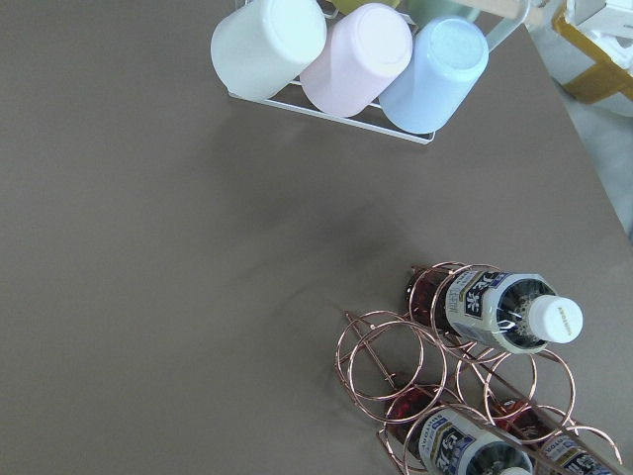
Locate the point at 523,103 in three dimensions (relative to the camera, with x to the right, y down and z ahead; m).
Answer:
(0.239, -0.158, 0.532)

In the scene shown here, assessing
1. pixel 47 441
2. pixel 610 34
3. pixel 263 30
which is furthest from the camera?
pixel 610 34

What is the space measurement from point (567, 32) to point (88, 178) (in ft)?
1.849

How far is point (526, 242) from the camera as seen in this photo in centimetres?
53.0

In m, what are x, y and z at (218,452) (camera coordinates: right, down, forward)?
(-0.103, 0.222, 0.480)

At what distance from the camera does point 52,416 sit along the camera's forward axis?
1.502 ft

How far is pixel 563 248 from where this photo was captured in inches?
21.09

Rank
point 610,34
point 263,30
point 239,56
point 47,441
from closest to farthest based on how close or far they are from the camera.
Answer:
1. point 263,30
2. point 239,56
3. point 47,441
4. point 610,34

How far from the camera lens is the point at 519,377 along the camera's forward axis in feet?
1.726

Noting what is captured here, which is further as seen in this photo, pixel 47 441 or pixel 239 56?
pixel 47 441

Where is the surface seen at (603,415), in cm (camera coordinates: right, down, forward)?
(33.8, 20.6, 54.0)

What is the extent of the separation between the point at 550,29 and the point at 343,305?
1.380 ft

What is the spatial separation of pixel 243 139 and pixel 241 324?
0.644 feet

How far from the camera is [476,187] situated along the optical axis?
0.523 metres

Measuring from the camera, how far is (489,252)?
0.523 m

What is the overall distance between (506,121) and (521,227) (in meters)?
0.123

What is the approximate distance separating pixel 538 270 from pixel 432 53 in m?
0.299

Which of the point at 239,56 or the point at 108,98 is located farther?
the point at 108,98

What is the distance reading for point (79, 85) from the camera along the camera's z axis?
46.9 cm

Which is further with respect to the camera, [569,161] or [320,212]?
[569,161]

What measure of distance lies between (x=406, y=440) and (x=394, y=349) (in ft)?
0.372

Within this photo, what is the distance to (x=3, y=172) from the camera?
0.459m

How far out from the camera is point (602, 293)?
0.542 m
